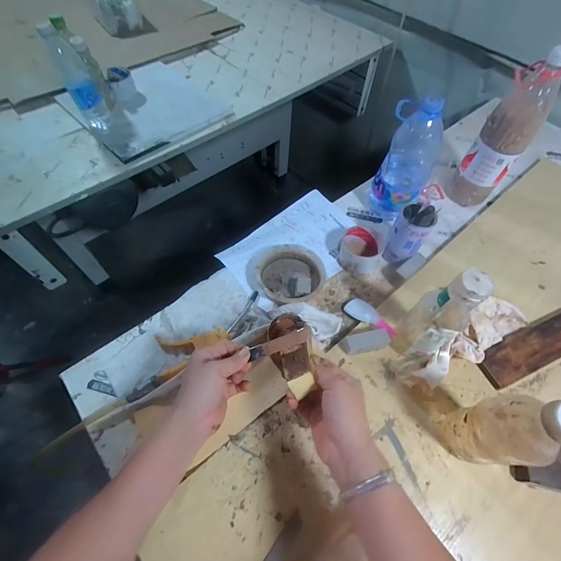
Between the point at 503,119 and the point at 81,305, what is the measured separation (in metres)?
1.676

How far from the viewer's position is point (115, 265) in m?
1.402

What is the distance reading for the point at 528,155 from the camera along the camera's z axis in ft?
2.866

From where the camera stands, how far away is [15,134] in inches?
29.34

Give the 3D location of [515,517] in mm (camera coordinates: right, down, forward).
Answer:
(317, 319, 421)

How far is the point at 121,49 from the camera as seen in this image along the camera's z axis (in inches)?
39.76

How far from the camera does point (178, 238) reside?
1.594 meters

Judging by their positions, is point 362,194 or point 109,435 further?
point 362,194

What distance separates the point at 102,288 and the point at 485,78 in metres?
1.702

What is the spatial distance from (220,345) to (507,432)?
1.125 ft

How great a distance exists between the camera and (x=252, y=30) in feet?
3.796

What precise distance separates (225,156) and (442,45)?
0.931m

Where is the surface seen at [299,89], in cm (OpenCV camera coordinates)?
(5.7, -59.3, 96.9)

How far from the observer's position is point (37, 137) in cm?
75.6

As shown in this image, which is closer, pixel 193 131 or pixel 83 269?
pixel 193 131

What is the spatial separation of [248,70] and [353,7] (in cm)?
60.0

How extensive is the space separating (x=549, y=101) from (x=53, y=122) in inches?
42.32

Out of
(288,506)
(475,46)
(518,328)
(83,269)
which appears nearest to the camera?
(288,506)

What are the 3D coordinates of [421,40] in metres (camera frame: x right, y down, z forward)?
(0.490, -0.832, 1.082)

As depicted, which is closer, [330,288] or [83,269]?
[330,288]

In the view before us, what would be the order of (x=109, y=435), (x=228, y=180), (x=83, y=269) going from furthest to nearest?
(x=228, y=180) > (x=83, y=269) > (x=109, y=435)

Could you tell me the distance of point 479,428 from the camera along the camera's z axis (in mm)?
375

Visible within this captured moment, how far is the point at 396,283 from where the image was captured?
637mm
